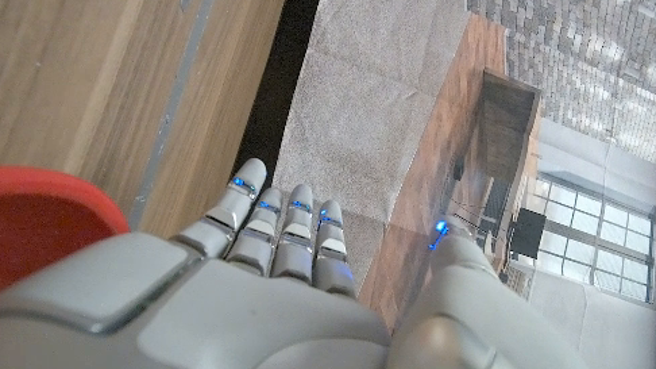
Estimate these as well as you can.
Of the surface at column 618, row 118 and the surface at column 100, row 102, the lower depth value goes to the surface at column 100, row 102.
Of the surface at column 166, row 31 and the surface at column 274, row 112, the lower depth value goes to the surface at column 166, row 31.
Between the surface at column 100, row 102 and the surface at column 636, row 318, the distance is eighty-four centimetres.
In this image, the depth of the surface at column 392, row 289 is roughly forty-seven centimetres.
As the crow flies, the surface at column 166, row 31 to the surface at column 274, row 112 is twenty-eight centimetres.
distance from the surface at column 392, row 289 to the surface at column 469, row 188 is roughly twenty-one centimetres
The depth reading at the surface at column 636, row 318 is fifty-two centimetres.
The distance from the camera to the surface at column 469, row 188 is fifty-one centimetres.
